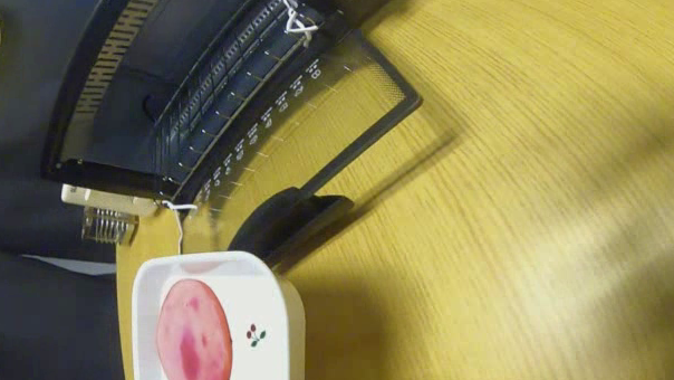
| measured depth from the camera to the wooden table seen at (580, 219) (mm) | 146 |
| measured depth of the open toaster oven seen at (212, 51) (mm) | 396 |
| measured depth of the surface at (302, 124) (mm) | 294 |
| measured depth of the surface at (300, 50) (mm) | 249 |
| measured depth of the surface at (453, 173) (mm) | 199 |
